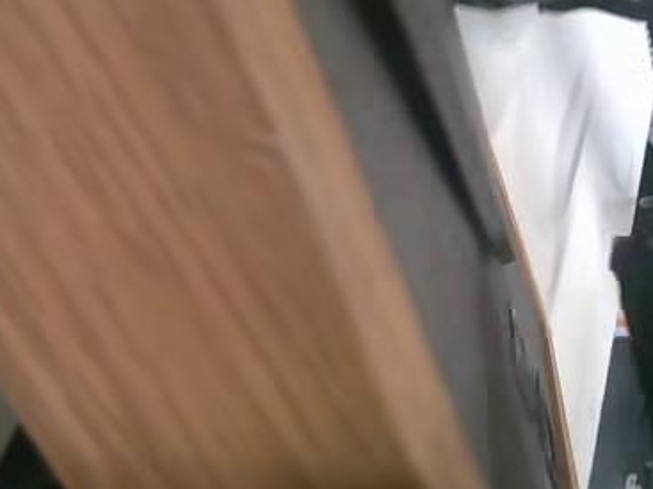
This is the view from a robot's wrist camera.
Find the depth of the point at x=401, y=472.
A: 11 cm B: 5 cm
B
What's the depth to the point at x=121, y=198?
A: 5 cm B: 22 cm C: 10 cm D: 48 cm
A
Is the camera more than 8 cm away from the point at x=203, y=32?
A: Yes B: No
B
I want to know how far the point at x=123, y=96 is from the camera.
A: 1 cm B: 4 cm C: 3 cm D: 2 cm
B
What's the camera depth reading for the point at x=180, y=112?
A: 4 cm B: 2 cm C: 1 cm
A
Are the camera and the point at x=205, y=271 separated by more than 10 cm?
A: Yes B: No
B
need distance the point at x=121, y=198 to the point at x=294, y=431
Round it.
2 cm
